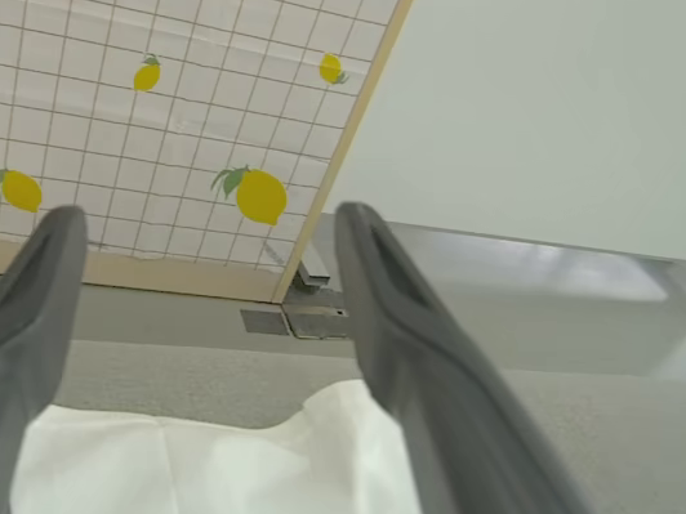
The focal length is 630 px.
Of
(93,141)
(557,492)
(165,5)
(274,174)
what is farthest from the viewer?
(274,174)

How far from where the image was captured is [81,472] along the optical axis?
0.30m

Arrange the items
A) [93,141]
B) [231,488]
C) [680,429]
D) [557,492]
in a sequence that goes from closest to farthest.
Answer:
[557,492]
[231,488]
[680,429]
[93,141]

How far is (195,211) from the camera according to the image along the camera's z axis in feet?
2.85

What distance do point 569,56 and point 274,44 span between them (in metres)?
0.60

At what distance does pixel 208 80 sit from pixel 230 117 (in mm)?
61

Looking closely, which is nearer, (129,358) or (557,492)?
(557,492)

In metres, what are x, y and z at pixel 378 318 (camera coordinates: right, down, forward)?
(0.004, 0.008, 0.095)

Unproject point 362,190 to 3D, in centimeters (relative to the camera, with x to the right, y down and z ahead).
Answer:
(3.1, -12.0, 116.7)

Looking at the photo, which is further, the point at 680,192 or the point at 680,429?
the point at 680,192

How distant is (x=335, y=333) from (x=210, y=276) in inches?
8.37

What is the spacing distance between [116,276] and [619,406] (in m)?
0.63

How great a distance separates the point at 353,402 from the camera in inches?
13.97

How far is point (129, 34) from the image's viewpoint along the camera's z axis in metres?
0.68

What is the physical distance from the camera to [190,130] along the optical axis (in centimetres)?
78.8

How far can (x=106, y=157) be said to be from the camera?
770 mm

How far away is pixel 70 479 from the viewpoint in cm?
29.2

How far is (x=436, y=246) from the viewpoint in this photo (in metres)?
1.33

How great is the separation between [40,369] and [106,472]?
0.25m

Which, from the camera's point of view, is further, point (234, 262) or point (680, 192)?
point (680, 192)

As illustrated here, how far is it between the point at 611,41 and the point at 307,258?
62.6 centimetres

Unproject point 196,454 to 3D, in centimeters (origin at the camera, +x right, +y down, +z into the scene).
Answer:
(-7.2, 9.8, 32.0)

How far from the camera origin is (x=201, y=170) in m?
0.83
